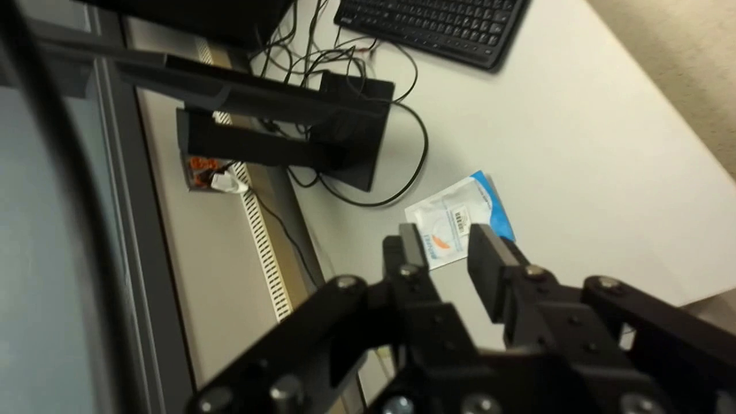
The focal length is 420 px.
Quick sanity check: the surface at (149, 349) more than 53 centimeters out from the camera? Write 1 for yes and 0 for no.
1

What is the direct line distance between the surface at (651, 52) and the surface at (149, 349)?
The distance separating the surface at (651, 52) and the surface at (149, 349) is roughly 157.7 centimeters.

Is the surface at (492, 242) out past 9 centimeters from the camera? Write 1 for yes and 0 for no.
1

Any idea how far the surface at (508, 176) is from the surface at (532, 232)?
The 3D distance between the surface at (508, 176) and the surface at (532, 232) comes to 11.0 centimeters.

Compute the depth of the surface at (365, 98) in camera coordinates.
The depth of the surface at (365, 98) is 107.3 centimeters.

